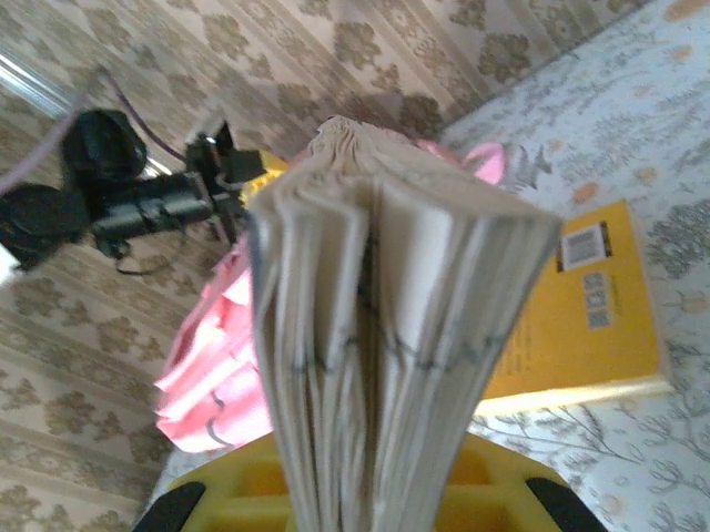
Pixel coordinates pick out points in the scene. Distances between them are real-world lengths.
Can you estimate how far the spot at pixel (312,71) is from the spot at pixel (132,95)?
13.8 inches
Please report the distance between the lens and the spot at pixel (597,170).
14.2 inches
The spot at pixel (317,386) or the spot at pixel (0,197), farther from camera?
The spot at pixel (0,197)
